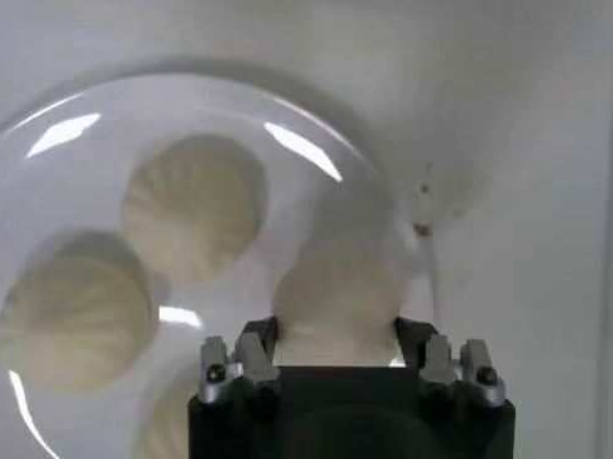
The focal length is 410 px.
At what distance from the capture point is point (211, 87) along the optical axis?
10.98 inches

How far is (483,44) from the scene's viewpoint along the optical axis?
1.079 feet

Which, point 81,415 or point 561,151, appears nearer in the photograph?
point 81,415

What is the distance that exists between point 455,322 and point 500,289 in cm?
4.7

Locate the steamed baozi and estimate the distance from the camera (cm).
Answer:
(192,207), 27.9 cm

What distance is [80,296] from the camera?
10.66 inches

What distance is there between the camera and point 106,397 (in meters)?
0.282

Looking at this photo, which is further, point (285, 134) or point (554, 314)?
point (554, 314)

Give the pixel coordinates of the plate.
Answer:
(8, 162)

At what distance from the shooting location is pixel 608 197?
336 millimetres

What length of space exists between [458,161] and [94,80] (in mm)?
277

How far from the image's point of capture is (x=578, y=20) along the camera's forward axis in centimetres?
34.1

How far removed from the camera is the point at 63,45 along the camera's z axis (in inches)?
11.27

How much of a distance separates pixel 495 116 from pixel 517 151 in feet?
0.113

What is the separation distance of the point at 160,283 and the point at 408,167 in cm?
20.4

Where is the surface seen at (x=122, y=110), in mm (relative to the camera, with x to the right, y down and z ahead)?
(-119, -77, 268)

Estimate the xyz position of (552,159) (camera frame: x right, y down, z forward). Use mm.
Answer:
(206, -59, 335)

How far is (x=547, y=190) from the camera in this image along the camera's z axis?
1.098 ft
